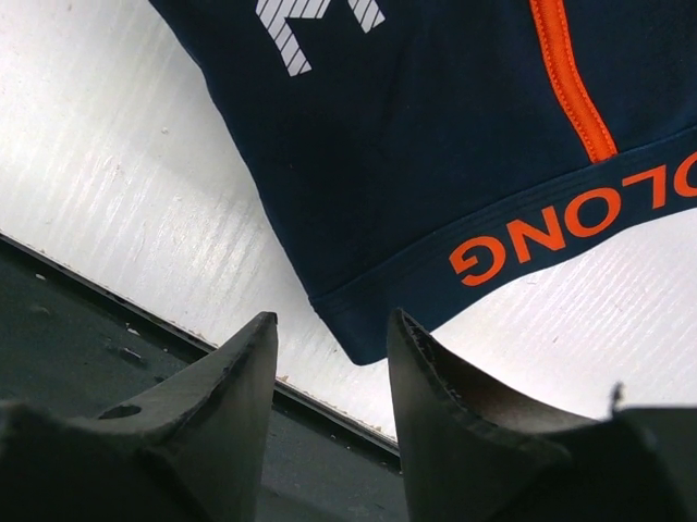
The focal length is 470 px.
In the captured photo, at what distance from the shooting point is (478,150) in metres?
0.157

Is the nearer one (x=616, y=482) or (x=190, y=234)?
(x=616, y=482)

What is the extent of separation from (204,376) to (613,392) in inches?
6.72

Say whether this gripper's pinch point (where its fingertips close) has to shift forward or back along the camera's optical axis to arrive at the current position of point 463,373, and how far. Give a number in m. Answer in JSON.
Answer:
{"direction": "back", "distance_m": 0.057}

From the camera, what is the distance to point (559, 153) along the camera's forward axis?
0.159 meters

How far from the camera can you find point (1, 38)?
140mm

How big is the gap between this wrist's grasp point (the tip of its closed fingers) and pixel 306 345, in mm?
32

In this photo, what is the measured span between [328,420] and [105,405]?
91 millimetres

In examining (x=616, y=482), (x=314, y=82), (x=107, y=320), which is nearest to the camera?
(x=616, y=482)

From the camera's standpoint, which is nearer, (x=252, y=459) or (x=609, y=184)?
(x=252, y=459)

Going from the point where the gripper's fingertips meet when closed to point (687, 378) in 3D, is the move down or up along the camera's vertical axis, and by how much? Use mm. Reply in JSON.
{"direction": "down", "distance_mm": 31}

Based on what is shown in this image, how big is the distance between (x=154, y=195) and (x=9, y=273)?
64 millimetres

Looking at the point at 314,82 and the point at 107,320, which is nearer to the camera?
the point at 314,82

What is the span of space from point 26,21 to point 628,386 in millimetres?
254

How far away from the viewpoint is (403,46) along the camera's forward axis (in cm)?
14.6

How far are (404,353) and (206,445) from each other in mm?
54

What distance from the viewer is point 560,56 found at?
15.0 cm

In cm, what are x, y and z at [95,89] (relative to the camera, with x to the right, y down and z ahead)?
(-8.3, -5.6, 14.6)

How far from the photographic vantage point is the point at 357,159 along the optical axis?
6.12 inches

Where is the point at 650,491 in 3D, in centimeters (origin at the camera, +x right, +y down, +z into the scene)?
(2.0, 1.5, 3.0)

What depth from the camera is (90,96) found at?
14.7 cm

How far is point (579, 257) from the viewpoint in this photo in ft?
0.562

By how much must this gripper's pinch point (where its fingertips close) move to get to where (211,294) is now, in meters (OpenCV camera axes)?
(-0.043, -0.005, 0.020)

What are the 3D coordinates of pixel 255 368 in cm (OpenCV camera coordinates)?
(-2.1, 2.4, 10.2)

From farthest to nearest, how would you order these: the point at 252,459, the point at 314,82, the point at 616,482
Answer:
the point at 314,82, the point at 252,459, the point at 616,482

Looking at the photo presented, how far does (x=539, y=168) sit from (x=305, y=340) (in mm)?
104

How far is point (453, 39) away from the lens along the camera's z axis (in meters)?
0.146
